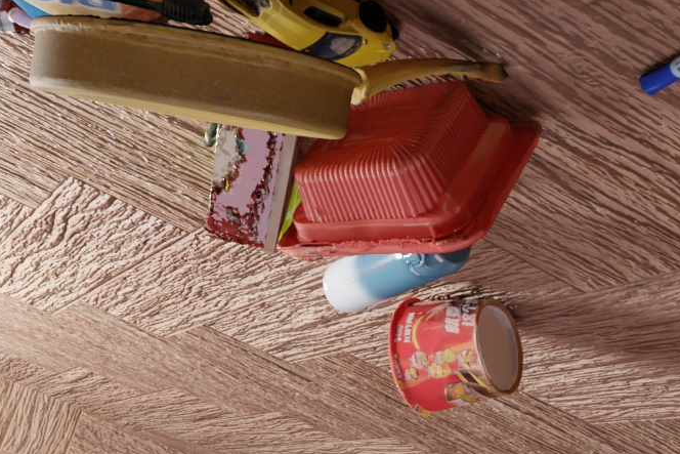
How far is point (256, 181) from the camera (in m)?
0.726
